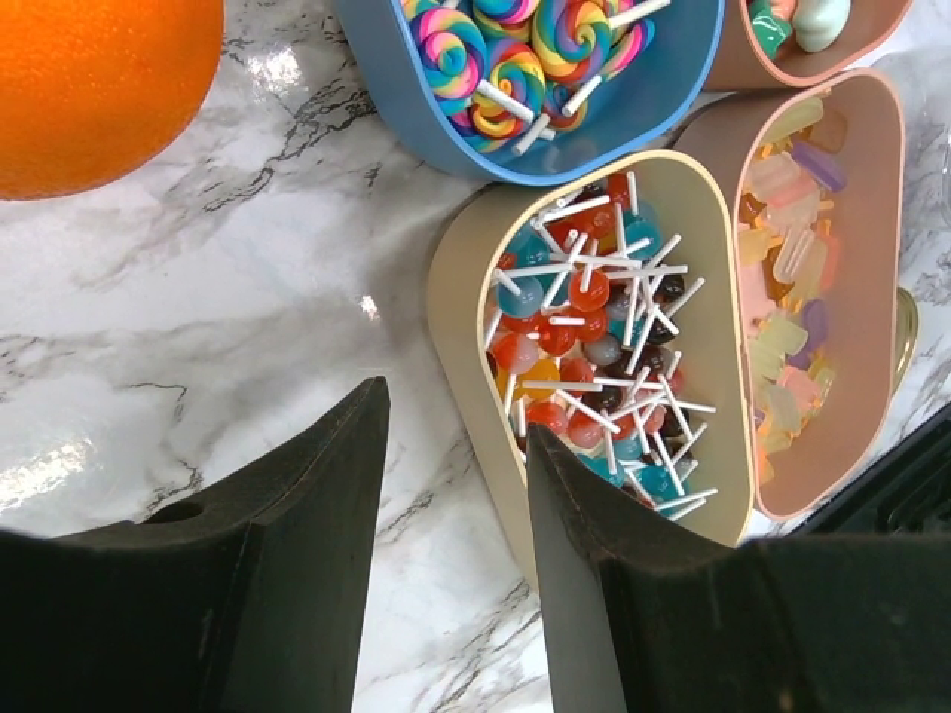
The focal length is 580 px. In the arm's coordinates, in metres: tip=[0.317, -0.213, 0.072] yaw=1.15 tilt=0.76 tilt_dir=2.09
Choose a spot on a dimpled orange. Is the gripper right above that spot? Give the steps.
Dimpled orange: pixel (104, 77)
Where the gripper would land: (379, 379)
Error right in the image ≈ -0.064 m
Error up in the image ≈ 0.078 m
Image right, in the arm's axes = (cos(yaw), sin(yaw)) = (cos(1.15), sin(1.15)) = (0.408, 0.913)
Image up, in the arm's axes = (-sin(yaw), cos(yaw)) = (-0.913, 0.408)
Move = error right × image right + error up × image up = -0.064 × (0.408, 0.913) + 0.078 × (-0.913, 0.408) = (-0.097, -0.027) m
Goal = tip + move = (0.317, -0.213) + (-0.097, -0.027) = (0.220, -0.240) m
Length of the move = √((-0.097)² + (-0.027)²) = 0.101 m
Lined up (within 0.02 m)? 0.101 ≥ 0.02, so no
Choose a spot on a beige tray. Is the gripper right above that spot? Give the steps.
Beige tray: pixel (685, 196)
Where the gripper would land: (379, 379)
Error right in the image ≈ 0.099 m
Error up in the image ≈ 0.058 m
Image right, in the arm's axes = (cos(yaw), sin(yaw)) = (cos(1.15), sin(1.15)) = (0.408, 0.913)
Image up, in the arm's axes = (-sin(yaw), cos(yaw)) = (-0.913, 0.408)
Move = error right × image right + error up × image up = 0.099 × (0.408, 0.913) + 0.058 × (-0.913, 0.408) = (-0.013, 0.114) m
Goal = tip + move = (0.317, -0.213) + (-0.013, 0.114) = (0.304, -0.099) m
Length of the move = √((-0.013)² + 0.114²) = 0.115 m
Lined up (within 0.02 m)? 0.115 ≥ 0.02, so no
